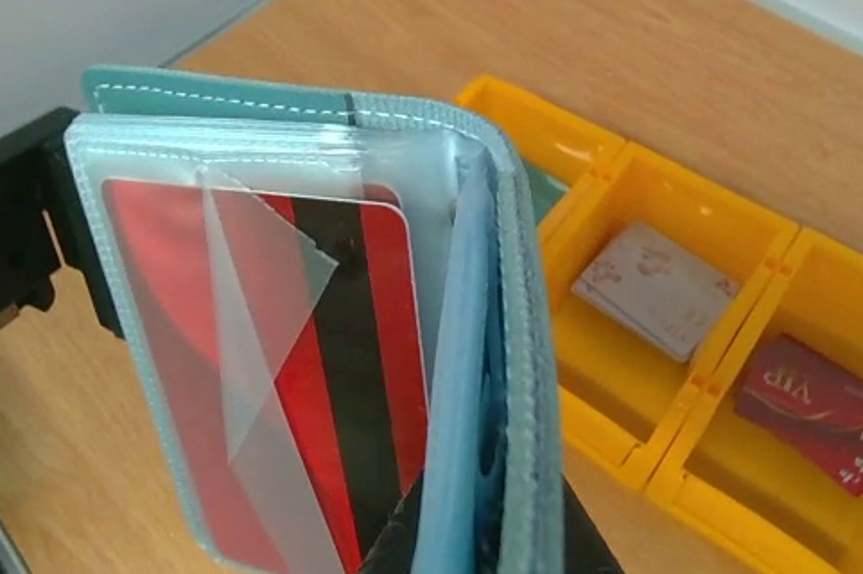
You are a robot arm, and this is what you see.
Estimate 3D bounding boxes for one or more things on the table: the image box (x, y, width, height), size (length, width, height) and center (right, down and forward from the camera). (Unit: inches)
- yellow plastic bin: [545, 144, 252, 344]; [6.9, 4.8, 3.1]; [4.9, 0.6, 17.1] in

